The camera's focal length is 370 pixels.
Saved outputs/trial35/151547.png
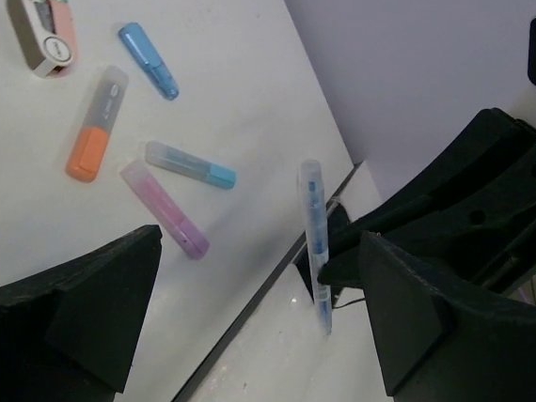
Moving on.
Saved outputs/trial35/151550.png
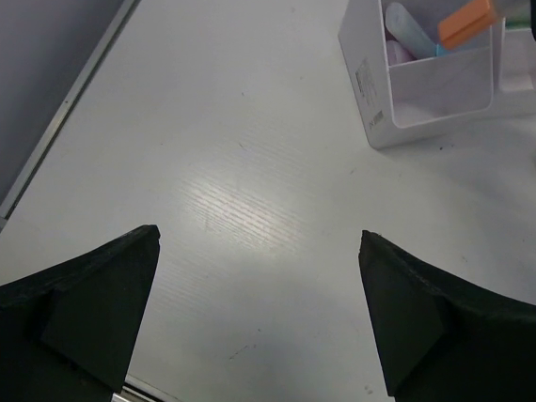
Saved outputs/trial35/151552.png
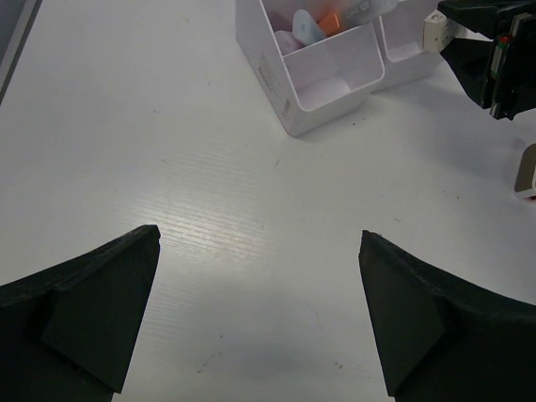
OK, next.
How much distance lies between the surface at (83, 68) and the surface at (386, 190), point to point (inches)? 13.8
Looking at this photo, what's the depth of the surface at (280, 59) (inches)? 12.3
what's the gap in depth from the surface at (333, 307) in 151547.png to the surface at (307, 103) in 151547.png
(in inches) 3.5
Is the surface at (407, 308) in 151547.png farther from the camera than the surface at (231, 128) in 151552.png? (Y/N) N.
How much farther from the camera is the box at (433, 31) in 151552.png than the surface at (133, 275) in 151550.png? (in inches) 7.4
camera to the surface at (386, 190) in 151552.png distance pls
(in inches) 15.7
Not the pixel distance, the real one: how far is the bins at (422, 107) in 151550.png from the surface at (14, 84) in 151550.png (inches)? 16.0
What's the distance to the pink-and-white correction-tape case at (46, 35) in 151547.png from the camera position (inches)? 11.2
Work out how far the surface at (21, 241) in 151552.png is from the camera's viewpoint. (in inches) 13.9
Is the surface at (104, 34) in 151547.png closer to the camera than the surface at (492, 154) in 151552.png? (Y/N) Y.
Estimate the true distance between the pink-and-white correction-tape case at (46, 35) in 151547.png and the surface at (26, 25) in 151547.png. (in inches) 0.6
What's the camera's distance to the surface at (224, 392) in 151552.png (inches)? 13.6
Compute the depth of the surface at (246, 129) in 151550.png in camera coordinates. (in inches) 15.1
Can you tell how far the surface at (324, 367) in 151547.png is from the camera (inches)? 20.8
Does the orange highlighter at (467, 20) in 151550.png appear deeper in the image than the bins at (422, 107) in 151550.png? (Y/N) N.
